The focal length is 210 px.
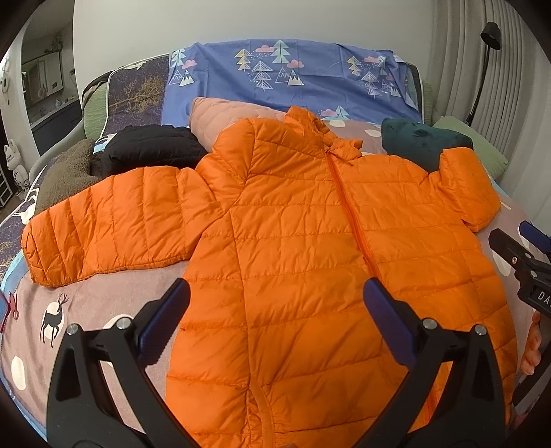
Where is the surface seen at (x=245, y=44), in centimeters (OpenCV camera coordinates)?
(-16.4, -91.5, 81.9)

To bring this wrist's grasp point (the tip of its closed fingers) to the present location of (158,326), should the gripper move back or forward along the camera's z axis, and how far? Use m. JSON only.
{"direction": "back", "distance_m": 0.060}

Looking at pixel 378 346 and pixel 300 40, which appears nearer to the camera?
pixel 378 346

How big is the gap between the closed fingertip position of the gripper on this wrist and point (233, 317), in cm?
8.1

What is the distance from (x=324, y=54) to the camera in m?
0.858

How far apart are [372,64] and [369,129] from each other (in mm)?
544

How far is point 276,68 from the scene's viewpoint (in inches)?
34.52

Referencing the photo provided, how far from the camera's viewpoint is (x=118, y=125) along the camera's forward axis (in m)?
0.876

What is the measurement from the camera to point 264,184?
30.8cm

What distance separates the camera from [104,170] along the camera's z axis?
0.261m

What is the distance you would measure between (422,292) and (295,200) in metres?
0.210

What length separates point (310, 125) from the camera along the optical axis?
1.311 feet

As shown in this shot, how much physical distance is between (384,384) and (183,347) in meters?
0.179

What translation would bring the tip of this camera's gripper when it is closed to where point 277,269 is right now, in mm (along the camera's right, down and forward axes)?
(1, 17, 88)

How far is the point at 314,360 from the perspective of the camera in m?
0.147

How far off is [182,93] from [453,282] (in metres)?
1.191

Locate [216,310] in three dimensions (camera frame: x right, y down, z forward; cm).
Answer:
(-5.6, 8.5, 18.0)

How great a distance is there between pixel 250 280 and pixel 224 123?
0.285 m

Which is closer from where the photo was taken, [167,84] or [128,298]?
[128,298]

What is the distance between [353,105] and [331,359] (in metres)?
1.140

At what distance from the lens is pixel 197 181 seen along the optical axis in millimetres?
296

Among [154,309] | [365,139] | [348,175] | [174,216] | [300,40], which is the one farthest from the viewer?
[300,40]

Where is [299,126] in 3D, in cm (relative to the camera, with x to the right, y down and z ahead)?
(4.3, -17.4, 36.7)

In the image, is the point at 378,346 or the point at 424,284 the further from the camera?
the point at 424,284

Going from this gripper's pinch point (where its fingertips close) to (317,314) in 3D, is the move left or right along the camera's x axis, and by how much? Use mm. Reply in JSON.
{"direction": "right", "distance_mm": 37}

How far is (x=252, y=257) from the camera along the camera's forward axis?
0.230 metres

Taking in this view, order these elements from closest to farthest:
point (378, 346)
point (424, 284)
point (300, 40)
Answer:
point (378, 346)
point (424, 284)
point (300, 40)
